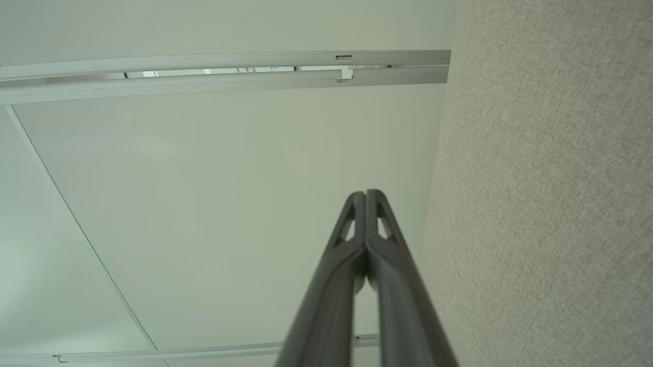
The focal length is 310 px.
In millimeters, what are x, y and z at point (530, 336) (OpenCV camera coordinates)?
(140, 106, 201)

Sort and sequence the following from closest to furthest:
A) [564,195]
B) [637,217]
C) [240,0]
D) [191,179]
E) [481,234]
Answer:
[637,217]
[564,195]
[481,234]
[240,0]
[191,179]

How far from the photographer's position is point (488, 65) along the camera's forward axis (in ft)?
0.82

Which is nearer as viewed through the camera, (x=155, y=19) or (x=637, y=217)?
(x=637, y=217)

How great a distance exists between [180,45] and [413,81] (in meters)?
0.47

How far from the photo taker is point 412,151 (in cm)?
73.4

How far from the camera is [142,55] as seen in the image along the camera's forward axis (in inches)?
24.93

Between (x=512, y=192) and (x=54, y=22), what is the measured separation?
2.664 feet

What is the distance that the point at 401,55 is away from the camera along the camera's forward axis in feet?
2.03

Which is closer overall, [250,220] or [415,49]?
[415,49]

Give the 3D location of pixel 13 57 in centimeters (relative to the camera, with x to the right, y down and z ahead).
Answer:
(-61.9, -25.0, 62.8)

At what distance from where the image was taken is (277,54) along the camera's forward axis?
24.33 inches

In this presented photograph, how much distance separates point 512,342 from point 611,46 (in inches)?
8.22

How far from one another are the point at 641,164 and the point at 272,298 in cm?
96.9

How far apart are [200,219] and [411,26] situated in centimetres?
66.5

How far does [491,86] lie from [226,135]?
0.58m

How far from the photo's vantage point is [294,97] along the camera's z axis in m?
0.66

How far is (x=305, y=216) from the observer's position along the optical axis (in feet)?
2.70

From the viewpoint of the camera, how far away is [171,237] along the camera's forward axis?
0.84 metres

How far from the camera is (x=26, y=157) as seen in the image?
28.91 inches

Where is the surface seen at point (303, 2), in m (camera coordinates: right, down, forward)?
(-0.042, -0.336, 0.569)

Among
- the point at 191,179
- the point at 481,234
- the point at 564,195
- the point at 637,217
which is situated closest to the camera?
the point at 637,217

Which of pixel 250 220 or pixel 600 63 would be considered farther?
pixel 250 220
